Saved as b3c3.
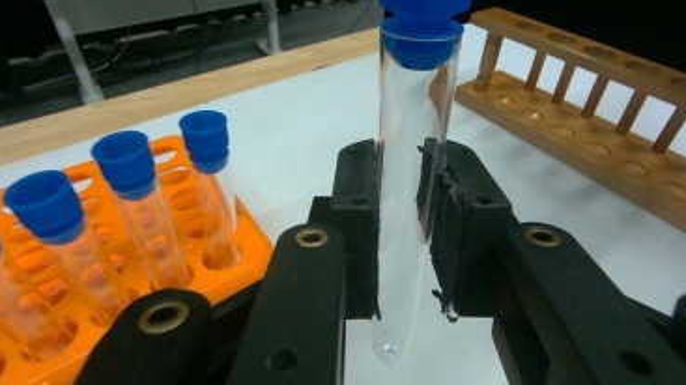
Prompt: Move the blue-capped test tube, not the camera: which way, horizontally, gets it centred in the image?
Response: Right

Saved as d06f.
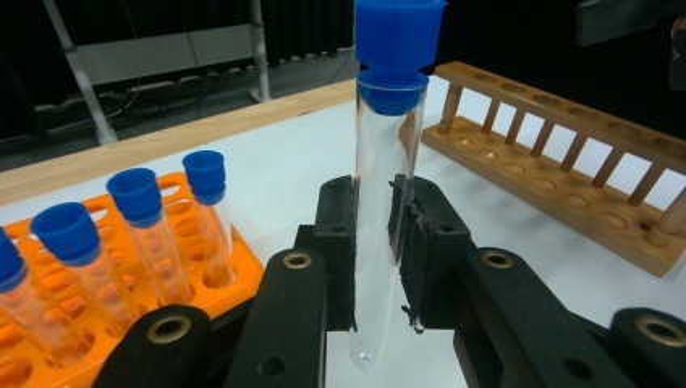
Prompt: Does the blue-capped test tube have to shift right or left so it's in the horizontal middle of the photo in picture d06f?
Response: Right

